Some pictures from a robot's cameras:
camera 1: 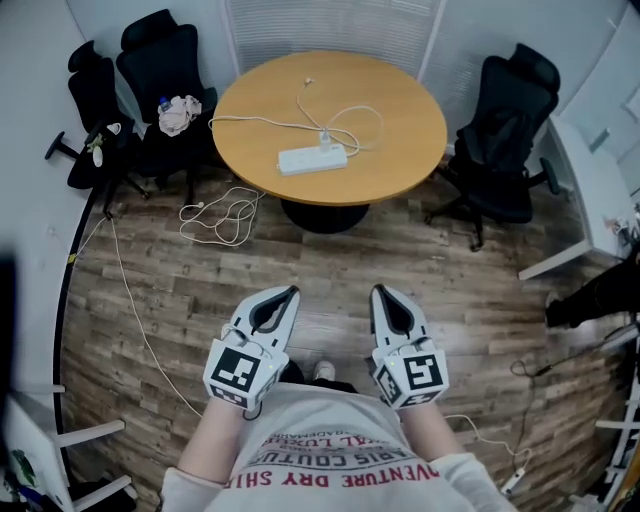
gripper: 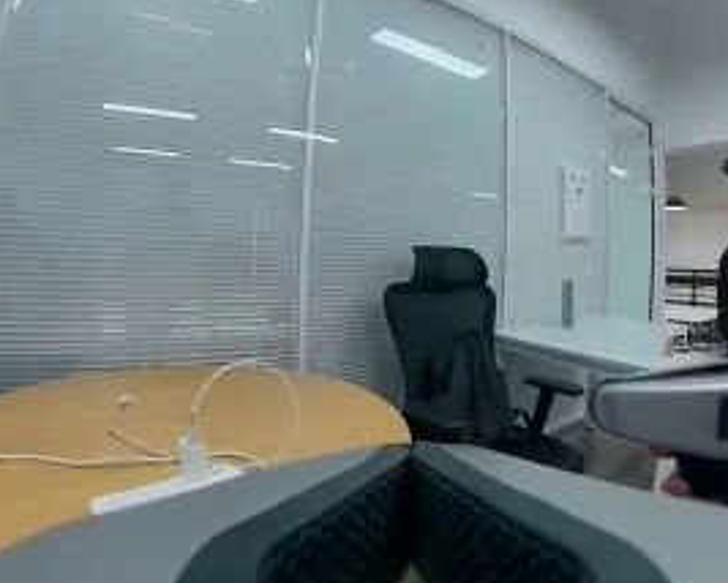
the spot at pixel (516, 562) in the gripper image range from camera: 0.07 metres
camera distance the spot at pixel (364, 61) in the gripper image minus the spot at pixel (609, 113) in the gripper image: -0.96 metres
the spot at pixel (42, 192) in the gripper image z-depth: 1.06 metres
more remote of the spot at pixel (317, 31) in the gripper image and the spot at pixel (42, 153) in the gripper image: the spot at pixel (317, 31) in the gripper image
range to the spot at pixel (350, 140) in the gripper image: 1.53 metres
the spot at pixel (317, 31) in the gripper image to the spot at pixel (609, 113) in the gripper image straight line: 2.26 metres
